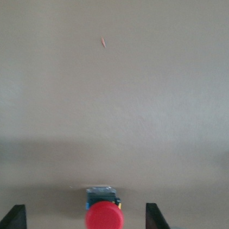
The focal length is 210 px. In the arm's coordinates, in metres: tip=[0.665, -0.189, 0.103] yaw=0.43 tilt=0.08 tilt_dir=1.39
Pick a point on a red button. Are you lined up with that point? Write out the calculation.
Red button: at (104, 220)
Where the gripper would land: (88, 174)
Gap right in the picture: about 0.016 m
Gap up in the picture: about -0.032 m
Picture right, in the arm's axes = (cos(yaw), sin(yaw)) = (cos(0.43), sin(0.43)) = (0.909, 0.417)
Picture up, in the arm's axes = (-sin(yaw), cos(yaw)) = (-0.417, 0.909)
Move = gap right * picture right + gap up * picture up = 0.016 * (0.909, 0.417) + (-0.032) * (-0.417, 0.909) = (0.028, -0.022) m
New position = tip + move = (0.665, -0.189) + (0.028, -0.022) = (0.693, -0.211) m
Distance to move = sqrt(0.028^2 + (-0.022)^2) = 0.036 m
Lined up (within 0.02 m)? 0.036 >= 0.02, so no
